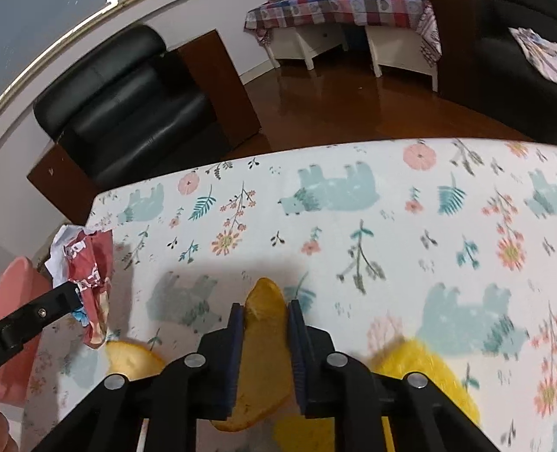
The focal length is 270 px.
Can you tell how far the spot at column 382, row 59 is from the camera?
116.2 cm.

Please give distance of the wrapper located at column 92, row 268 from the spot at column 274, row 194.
13.0 cm.

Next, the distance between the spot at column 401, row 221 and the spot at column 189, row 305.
14.1 cm.

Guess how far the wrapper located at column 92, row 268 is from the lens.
12.6 cm.

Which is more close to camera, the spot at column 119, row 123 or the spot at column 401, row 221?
The spot at column 401, row 221.

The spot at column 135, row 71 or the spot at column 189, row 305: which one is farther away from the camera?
The spot at column 135, row 71.

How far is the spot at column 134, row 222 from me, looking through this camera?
23.0 cm.

